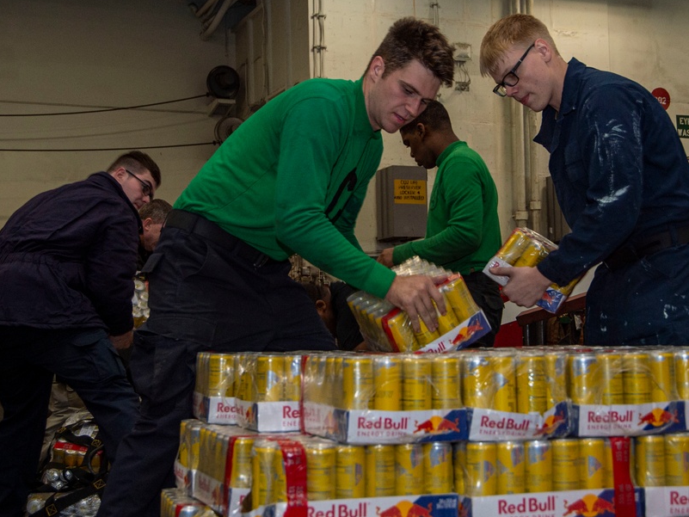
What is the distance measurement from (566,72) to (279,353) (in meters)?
1.49

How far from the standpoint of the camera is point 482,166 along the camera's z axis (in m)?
4.57

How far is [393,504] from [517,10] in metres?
10.3

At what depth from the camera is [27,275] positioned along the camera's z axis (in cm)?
383

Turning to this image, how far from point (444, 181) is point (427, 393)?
8.44 feet

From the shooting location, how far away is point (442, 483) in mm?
2128

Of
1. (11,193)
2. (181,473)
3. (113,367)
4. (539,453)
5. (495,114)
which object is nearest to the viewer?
(539,453)

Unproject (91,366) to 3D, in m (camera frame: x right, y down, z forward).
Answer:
(-1.13, 0.48, 3.84)

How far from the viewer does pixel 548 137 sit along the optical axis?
11.0 ft

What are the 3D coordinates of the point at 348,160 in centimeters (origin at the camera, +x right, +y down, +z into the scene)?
(2, -34, 298)

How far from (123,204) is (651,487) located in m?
2.87

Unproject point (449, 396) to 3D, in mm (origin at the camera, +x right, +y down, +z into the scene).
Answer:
(265, 348, 2157)

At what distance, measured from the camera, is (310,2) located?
35.1ft

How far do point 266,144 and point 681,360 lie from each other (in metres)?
1.47

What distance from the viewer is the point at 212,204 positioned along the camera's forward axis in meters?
2.98

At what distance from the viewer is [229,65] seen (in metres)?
14.7

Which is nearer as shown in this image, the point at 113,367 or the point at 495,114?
the point at 113,367

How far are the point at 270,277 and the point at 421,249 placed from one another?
1.46m

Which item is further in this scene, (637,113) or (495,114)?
(495,114)

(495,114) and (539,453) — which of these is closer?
(539,453)

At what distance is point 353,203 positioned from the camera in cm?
341

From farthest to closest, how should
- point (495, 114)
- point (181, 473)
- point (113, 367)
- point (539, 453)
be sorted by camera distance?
point (495, 114), point (113, 367), point (181, 473), point (539, 453)

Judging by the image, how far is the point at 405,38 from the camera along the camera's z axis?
287 cm
